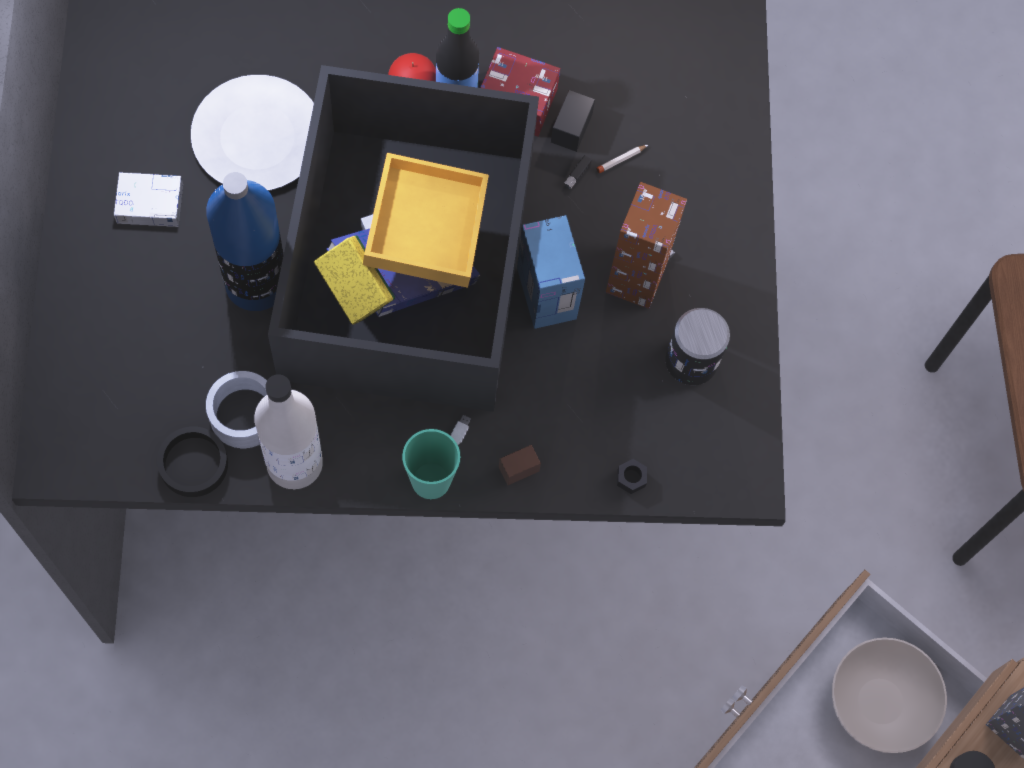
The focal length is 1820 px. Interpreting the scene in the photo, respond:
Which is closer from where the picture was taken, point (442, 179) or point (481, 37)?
point (442, 179)

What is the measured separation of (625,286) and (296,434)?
1.759ft

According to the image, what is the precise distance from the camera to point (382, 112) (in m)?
2.562

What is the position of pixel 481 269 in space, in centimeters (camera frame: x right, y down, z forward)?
(-4.3, -16.2, 257.3)

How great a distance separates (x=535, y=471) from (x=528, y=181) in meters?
0.440

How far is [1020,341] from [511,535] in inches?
38.05

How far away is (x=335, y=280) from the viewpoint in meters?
2.407

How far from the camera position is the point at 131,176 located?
2569mm

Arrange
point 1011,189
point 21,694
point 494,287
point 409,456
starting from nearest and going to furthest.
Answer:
point 409,456 < point 494,287 < point 21,694 < point 1011,189

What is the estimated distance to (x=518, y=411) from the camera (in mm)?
2505

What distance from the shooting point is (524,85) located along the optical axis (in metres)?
2.610

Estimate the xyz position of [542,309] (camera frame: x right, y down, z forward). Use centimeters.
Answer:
(4.2, -10.2, 248.6)

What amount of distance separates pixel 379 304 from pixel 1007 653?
5.017ft

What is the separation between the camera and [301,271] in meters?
2.499

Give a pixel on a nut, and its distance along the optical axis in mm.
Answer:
(638, 469), 2470 mm

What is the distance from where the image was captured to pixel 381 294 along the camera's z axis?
238.6 cm

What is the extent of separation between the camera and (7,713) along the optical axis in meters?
3.186

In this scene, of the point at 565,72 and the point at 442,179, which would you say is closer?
the point at 442,179
